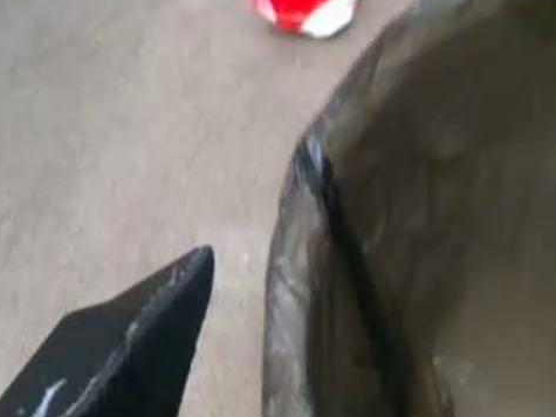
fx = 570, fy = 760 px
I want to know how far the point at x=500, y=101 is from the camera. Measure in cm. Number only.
21
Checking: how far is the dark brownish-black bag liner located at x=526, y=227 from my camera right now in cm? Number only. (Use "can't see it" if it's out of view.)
26
